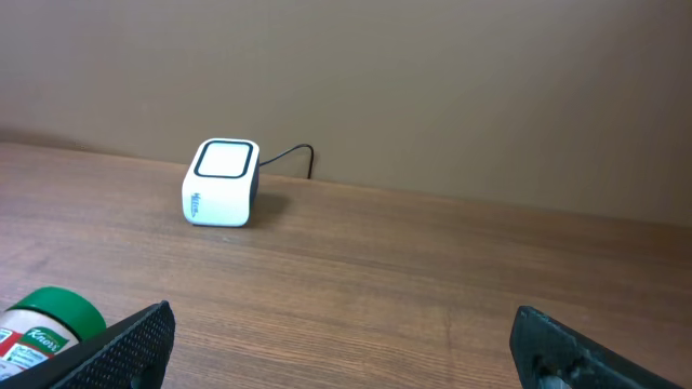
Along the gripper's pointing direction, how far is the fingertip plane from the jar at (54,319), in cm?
11 centimeters

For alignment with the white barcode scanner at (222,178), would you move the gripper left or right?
Left

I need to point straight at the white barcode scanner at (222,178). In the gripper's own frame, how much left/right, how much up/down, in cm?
16 centimeters left / 11 centimeters down

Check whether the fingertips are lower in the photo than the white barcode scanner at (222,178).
Yes

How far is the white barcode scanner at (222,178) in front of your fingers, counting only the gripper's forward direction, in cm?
36 centimeters

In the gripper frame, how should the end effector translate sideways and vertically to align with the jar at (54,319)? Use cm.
20 centimeters left / 11 centimeters down

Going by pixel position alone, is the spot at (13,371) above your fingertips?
No

